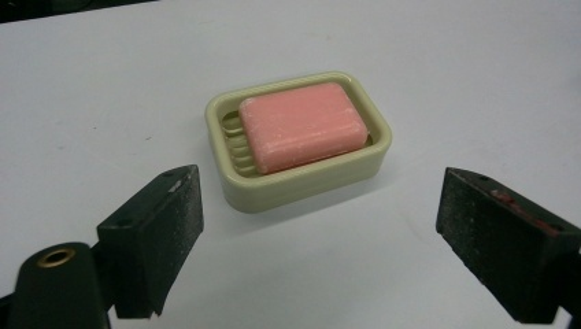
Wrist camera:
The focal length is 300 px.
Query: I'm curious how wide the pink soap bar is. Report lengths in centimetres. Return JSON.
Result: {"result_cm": 7.4}
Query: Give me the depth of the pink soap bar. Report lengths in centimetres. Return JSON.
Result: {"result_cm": 19.4}
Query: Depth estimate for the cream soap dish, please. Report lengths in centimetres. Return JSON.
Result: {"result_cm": 19.2}
